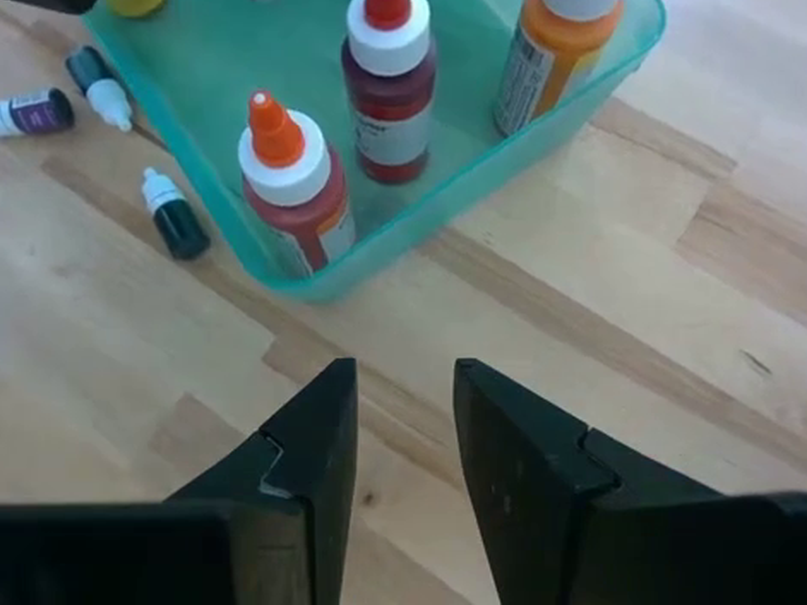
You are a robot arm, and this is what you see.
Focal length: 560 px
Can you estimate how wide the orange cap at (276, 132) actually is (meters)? 0.013 m
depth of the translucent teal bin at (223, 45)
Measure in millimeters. The depth is 294 mm.
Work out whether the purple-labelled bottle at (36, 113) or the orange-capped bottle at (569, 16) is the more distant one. The purple-labelled bottle is more distant.
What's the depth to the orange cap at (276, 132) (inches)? It's about 6.2 in away.
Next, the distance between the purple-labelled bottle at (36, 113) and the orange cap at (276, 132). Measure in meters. They're about 0.184 m apart.
